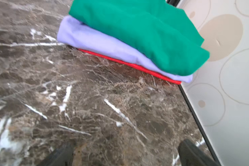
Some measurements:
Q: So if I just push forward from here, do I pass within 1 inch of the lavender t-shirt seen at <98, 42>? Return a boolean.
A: False
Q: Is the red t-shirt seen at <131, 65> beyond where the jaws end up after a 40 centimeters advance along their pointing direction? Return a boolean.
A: False
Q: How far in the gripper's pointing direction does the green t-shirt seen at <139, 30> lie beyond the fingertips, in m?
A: 0.131 meters
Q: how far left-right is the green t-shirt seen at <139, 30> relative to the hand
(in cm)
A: Right: 2.0 centimeters
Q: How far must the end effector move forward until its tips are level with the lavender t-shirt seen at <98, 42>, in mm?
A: 134 millimeters
